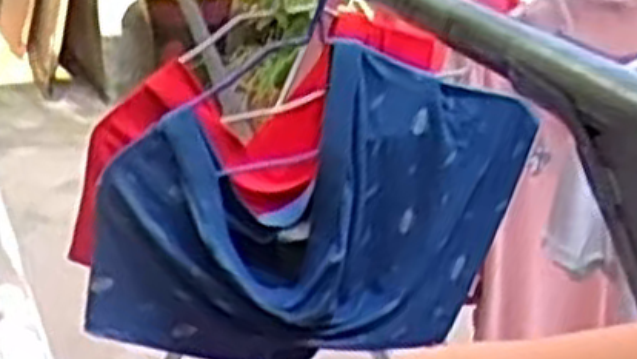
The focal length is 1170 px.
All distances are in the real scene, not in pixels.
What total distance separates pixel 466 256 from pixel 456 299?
0.053 metres

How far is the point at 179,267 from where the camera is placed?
101.7 centimetres

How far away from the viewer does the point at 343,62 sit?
95.6 centimetres

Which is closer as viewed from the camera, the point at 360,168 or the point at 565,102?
the point at 565,102

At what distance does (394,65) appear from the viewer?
3.532ft

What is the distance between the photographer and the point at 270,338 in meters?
1.050

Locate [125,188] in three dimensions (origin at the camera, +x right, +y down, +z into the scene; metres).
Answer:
(-0.165, 0.008, 0.999)

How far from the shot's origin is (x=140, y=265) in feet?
3.334

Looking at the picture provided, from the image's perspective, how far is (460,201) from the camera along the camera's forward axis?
1.061 metres

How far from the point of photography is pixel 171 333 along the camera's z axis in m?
1.052

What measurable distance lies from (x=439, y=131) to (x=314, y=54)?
0.133 m

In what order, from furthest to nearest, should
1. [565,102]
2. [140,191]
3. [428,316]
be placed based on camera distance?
1. [428,316]
2. [140,191]
3. [565,102]

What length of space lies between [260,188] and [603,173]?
1.878ft

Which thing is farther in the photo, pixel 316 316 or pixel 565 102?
pixel 316 316

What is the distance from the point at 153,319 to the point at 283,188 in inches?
6.68

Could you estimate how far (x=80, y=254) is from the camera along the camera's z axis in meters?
1.092

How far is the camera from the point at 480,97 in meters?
1.069

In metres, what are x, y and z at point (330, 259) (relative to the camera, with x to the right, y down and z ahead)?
(0.010, 0.069, 1.023)

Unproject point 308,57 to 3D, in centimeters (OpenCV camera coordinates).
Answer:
(-0.9, -11.1, 107.3)

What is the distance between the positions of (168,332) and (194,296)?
47 mm

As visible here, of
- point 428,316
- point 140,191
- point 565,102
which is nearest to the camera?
point 565,102

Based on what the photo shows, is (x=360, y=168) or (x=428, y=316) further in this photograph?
(x=428, y=316)
